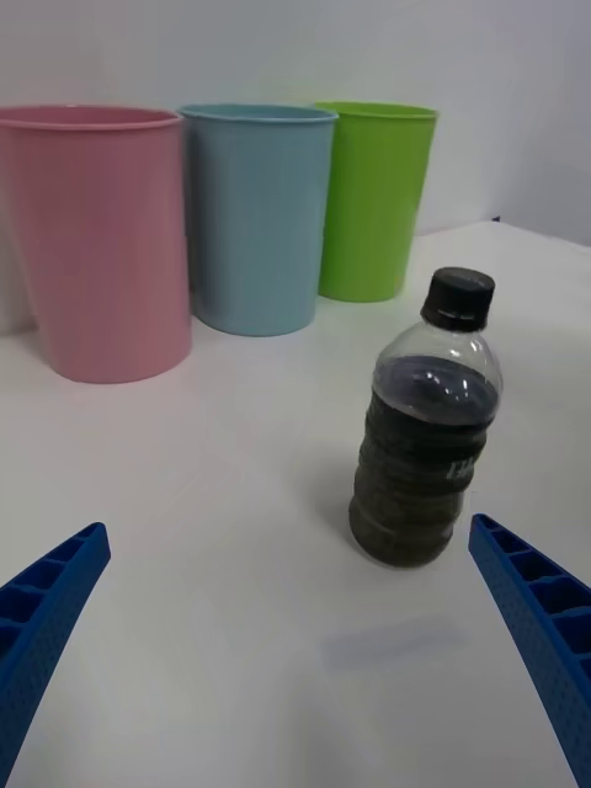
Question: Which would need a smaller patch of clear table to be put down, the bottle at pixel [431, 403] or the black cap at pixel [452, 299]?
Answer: The black cap.

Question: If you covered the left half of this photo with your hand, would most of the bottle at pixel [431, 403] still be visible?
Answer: Yes.

